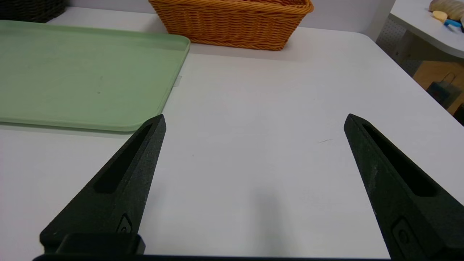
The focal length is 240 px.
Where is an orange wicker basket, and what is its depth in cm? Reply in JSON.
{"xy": [245, 24], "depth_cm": 41.1}
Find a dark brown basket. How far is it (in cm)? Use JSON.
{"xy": [37, 11], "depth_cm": 45.6}
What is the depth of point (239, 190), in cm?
21.8
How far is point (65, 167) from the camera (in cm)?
22.2
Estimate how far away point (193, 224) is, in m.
0.190
